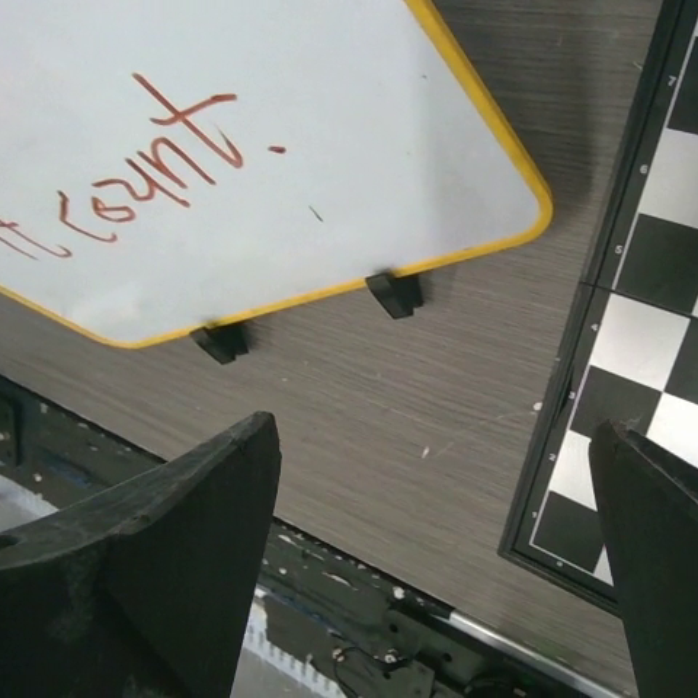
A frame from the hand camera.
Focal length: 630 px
gap fingertips the board at (165, 163) = 0.21 metres.
